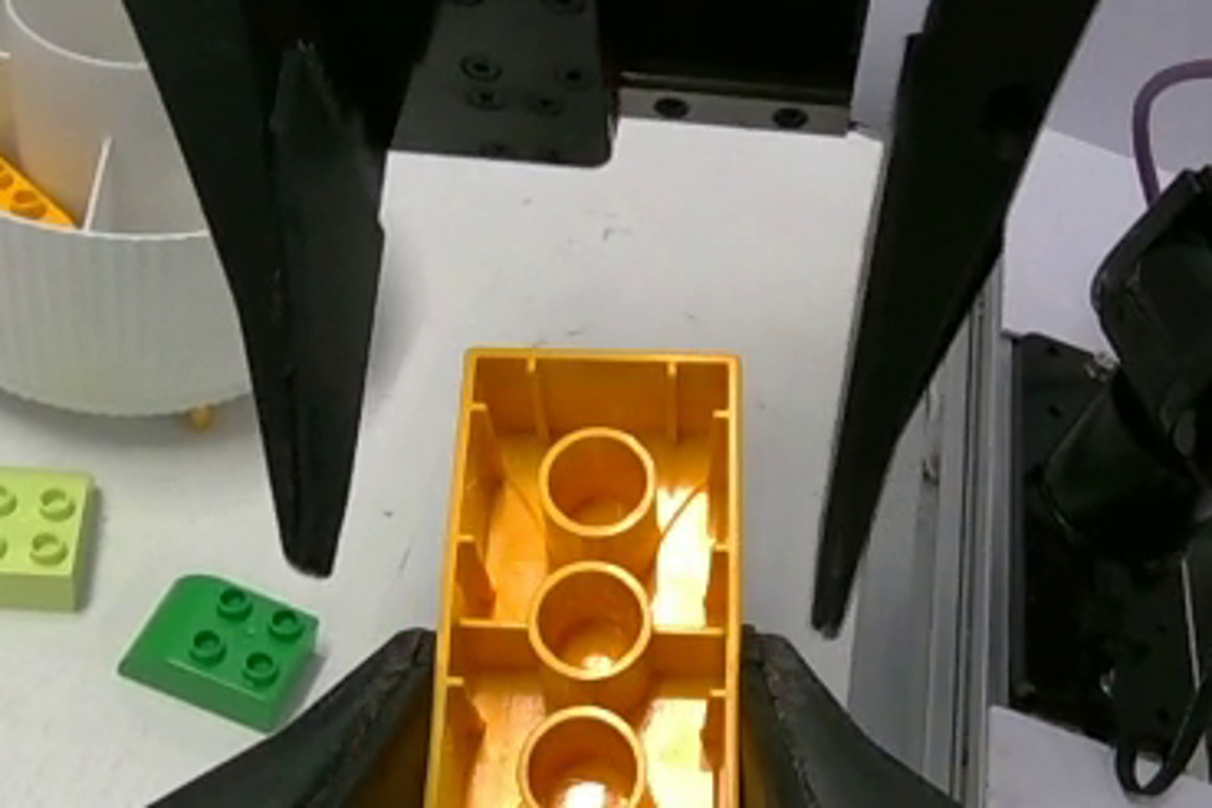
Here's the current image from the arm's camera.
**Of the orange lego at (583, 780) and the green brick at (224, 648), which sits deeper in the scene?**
The green brick

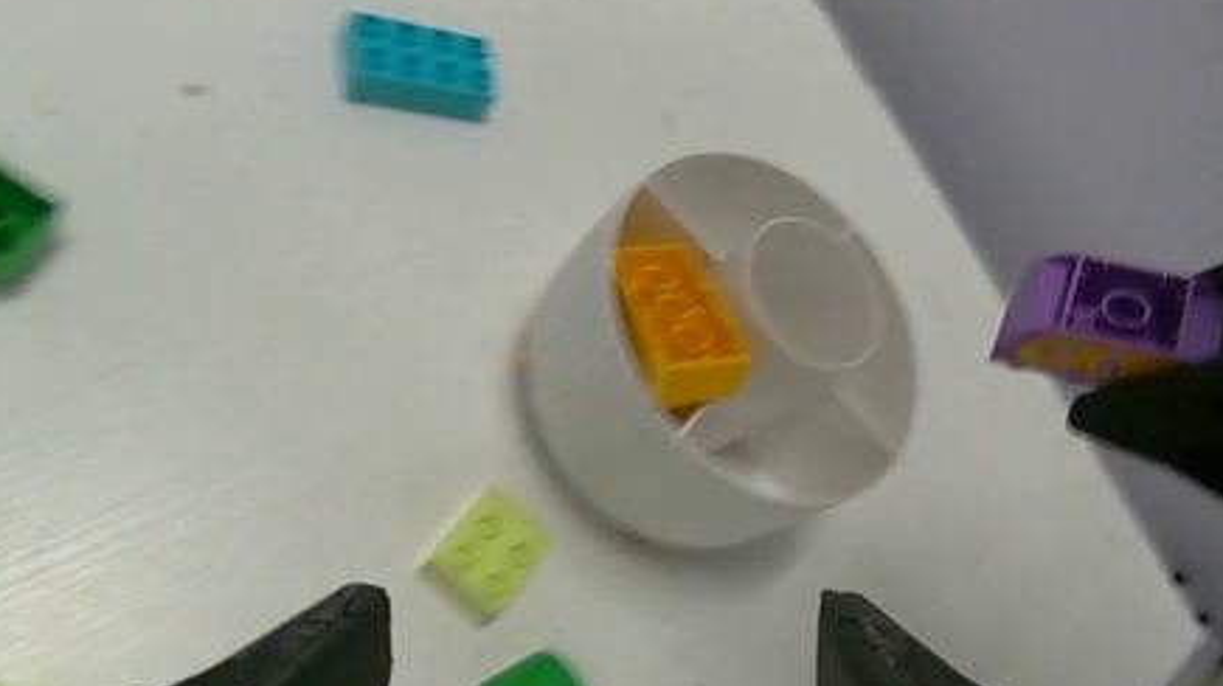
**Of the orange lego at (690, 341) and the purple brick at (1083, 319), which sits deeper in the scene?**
The orange lego

